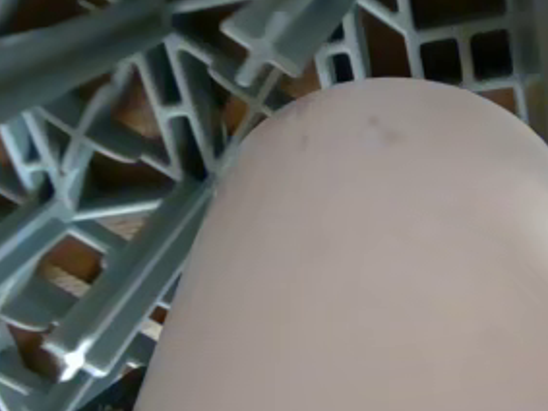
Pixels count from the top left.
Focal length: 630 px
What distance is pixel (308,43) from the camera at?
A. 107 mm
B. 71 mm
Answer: A.
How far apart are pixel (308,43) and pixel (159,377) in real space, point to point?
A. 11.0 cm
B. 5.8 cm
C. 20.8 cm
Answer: B.
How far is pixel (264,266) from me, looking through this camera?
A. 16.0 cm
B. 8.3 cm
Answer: B.
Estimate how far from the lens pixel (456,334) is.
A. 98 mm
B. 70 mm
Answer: B.
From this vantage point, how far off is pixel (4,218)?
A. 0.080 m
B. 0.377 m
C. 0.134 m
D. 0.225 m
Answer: D.
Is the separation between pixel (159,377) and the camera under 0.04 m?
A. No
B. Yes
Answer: A.
